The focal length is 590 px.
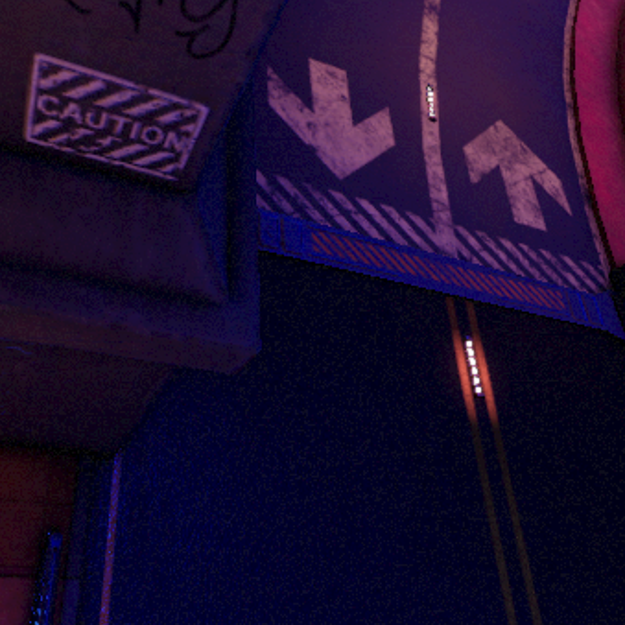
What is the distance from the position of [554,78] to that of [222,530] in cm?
1644

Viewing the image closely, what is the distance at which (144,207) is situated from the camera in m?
3.62

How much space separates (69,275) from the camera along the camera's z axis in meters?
3.57

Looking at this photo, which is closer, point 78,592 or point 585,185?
point 78,592

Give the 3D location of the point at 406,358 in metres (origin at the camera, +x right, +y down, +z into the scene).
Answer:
(1.54, 0.82, 10.52)

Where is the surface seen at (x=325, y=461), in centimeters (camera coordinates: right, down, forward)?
(14, 223, 874)

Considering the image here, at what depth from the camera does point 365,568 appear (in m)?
8.25

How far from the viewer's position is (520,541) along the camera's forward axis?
9822 mm

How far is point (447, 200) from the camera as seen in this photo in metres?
13.3

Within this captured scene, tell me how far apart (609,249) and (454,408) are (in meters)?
7.11

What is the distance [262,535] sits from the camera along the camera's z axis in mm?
7729

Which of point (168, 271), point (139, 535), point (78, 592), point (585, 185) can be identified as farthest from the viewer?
point (585, 185)

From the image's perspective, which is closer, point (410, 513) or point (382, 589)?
point (382, 589)

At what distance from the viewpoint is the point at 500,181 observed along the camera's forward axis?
47.8 feet

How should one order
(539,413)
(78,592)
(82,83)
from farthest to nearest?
(539,413), (78,592), (82,83)

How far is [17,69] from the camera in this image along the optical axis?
9.17ft

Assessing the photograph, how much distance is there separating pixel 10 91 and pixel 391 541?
776 cm

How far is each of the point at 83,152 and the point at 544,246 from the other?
1258 centimetres

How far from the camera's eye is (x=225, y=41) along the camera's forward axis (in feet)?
9.25

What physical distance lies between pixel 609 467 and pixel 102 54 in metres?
11.7

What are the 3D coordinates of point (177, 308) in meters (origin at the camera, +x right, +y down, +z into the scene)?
(-0.92, -0.02, 3.87)

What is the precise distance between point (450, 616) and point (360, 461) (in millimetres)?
2458
